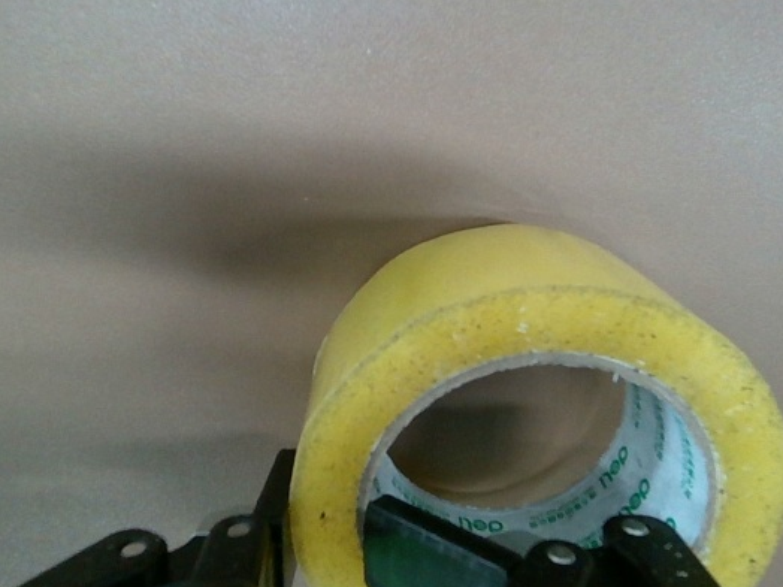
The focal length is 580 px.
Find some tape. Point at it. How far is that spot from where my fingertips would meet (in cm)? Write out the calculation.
Where the fingertips would meet: pixel (338, 485), depth ≈ 16.4 cm
Tape: pixel (478, 303), depth ≈ 11.2 cm
Forward = object depth − fingertip depth = 11.2 − 16.4 = -5.2 cm
Right of the fingertips ≈ 3.0 cm
Down from the fingertips ≈ -5.5 cm
Distance = √(forward² + right² + down²) = √((-5.2)² + 3.0² + (-5.5)²) = 8.1 cm
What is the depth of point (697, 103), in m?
0.157
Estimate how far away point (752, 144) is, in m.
0.164
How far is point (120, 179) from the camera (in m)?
0.137
